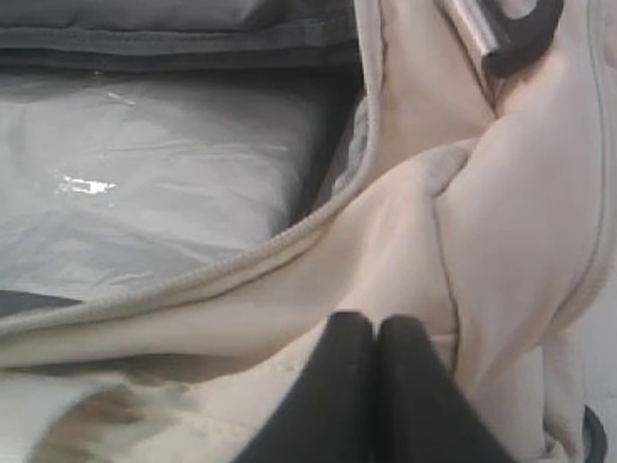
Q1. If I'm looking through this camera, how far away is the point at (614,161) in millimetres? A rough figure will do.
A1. 200

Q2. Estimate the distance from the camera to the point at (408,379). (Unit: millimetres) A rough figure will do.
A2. 97

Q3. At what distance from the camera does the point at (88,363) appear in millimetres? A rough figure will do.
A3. 192

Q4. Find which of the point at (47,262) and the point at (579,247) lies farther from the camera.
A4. point at (47,262)

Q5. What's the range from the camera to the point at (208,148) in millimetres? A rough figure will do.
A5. 325

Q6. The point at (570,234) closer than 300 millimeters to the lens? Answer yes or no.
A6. yes

